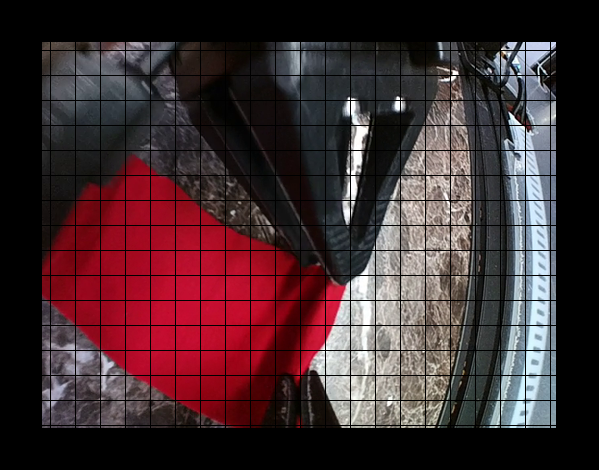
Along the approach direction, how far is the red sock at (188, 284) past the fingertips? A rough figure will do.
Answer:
3 cm
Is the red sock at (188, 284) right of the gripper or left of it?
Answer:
left
